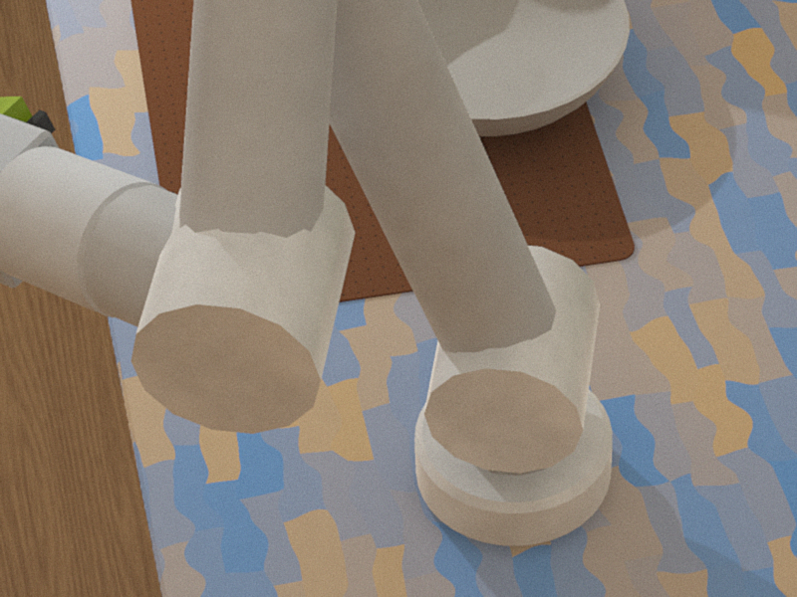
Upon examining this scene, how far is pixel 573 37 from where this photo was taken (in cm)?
154.3

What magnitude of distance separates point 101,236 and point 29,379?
1495mm

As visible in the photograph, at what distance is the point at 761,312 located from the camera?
140.1 cm

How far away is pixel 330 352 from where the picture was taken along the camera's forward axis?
1.39 metres

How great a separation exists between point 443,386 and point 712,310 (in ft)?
0.80

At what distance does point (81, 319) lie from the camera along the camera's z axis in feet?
8.49

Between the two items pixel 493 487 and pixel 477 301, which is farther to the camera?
pixel 493 487

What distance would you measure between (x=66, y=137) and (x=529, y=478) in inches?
62.49

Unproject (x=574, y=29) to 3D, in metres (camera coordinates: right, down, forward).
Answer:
(0.109, -0.167, 1.544)

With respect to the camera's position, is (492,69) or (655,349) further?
(492,69)

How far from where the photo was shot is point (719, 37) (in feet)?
5.13

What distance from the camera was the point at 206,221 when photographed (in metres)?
1.02

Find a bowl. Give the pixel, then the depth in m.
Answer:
(527, 56), 1.549 m

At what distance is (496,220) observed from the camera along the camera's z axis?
3.853 ft

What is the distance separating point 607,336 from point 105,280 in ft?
1.35

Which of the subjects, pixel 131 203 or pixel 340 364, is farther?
pixel 340 364

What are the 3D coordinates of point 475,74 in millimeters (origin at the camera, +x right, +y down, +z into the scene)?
(48, -139, 1539)

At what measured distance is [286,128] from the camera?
3.352 ft
